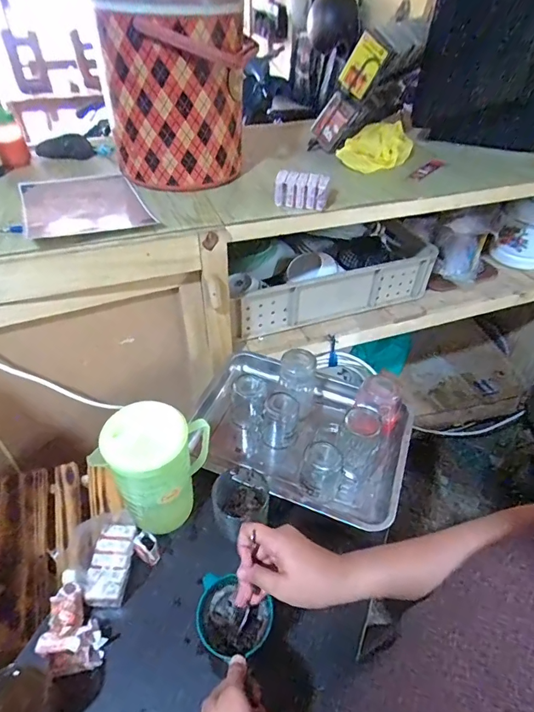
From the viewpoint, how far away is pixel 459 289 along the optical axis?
1.179m

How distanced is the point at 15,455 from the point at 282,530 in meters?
0.753

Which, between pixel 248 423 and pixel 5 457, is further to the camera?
pixel 5 457

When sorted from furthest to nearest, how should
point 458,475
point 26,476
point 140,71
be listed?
point 458,475, point 26,476, point 140,71

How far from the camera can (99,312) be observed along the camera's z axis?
0.828 m

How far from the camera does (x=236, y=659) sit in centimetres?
44.7

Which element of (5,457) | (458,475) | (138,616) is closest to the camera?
(138,616)

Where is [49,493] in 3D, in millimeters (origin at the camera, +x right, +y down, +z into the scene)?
(-420, 265, 819)

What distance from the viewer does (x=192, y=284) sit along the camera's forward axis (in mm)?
838

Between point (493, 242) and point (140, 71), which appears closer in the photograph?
point (140, 71)

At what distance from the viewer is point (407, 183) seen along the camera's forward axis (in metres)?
0.983

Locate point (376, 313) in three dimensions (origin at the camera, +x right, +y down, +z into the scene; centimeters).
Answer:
(29.3, -11.3, 112.9)

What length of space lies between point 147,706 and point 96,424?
60.6 cm

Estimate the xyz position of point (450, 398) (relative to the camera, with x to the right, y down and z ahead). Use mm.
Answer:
(665, 154, 1533)

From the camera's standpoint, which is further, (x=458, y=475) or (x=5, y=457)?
(x=458, y=475)

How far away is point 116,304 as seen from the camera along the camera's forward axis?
0.836 m

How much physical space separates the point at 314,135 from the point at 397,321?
1.664 feet

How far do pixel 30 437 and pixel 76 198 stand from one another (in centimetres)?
52.5

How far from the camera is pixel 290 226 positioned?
824 millimetres

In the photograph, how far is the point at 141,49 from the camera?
706 mm

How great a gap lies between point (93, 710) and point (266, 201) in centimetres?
83.3

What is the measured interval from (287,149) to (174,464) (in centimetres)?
84.6

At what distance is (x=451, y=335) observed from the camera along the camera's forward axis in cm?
170.3
